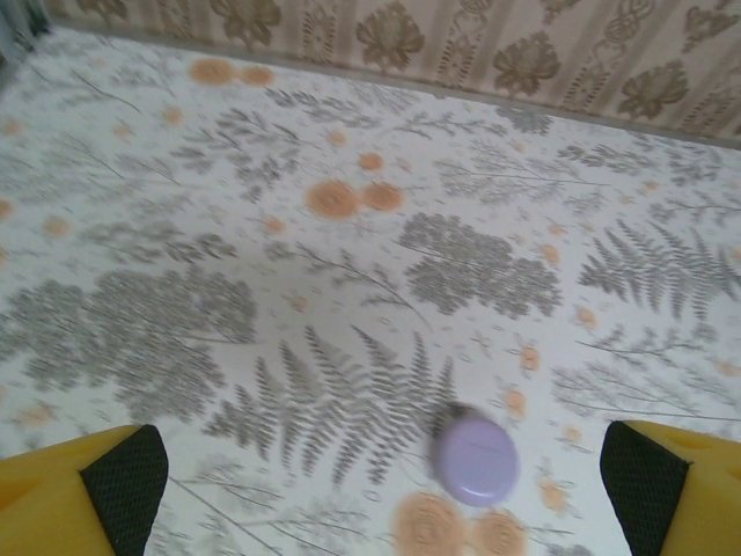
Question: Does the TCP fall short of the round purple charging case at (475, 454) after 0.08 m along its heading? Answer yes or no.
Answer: Yes

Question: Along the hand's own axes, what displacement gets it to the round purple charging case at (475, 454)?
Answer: It's 0.055 m right, 0.128 m down and 0.116 m forward.

